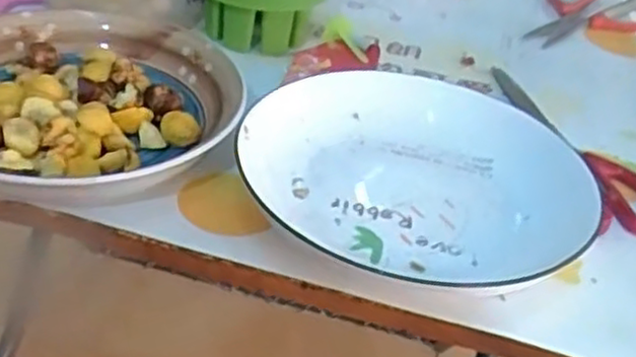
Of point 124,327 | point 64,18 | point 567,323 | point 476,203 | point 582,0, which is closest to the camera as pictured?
point 567,323

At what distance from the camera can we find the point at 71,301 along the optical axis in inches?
36.11

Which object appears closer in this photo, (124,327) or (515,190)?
(515,190)

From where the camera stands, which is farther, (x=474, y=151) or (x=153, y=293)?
(x=153, y=293)

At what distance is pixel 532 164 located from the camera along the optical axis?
444 mm

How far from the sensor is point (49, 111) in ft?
1.329

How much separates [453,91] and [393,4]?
194 millimetres

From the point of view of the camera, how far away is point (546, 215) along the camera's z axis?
0.417 metres

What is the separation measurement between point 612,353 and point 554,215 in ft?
0.267

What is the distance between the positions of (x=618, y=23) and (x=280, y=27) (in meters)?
0.331

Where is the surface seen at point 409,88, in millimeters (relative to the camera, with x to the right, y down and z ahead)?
(61, -60, 491)

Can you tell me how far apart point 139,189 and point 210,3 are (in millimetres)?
217

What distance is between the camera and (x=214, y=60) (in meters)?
0.480

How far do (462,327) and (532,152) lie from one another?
0.443 ft

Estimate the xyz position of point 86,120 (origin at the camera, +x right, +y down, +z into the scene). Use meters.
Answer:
(-0.129, -0.033, 0.407)

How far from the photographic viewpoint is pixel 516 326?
1.207ft

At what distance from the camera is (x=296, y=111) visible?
466 mm

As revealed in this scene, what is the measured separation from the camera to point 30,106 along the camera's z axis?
1.323 feet

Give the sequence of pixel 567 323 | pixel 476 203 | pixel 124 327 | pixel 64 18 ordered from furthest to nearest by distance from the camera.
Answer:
pixel 124 327, pixel 64 18, pixel 476 203, pixel 567 323

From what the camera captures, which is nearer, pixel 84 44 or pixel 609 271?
pixel 609 271

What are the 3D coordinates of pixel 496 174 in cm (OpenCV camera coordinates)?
(11.0, -0.2, 45.5)

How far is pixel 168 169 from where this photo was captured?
0.377 m

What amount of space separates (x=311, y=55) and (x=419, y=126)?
0.137 metres
